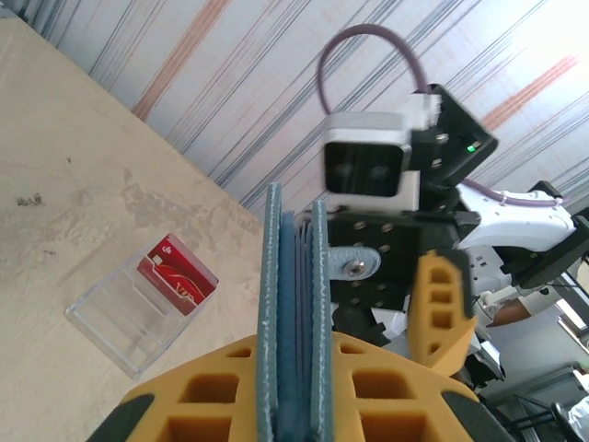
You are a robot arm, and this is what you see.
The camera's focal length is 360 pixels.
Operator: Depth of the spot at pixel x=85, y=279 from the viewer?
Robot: 416 mm
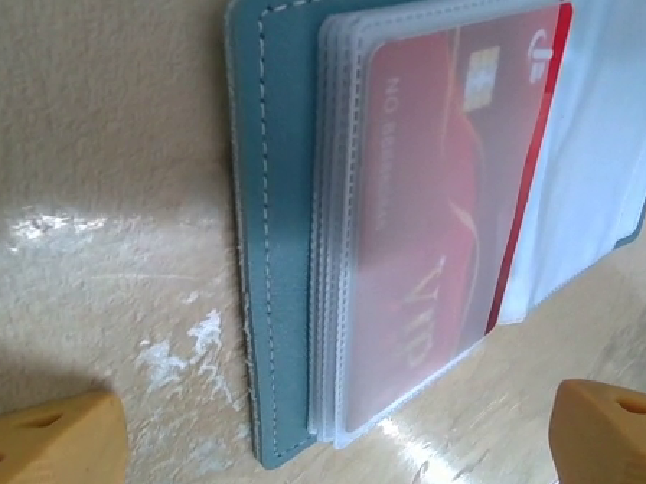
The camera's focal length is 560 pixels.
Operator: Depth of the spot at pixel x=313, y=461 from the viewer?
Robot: 146 mm
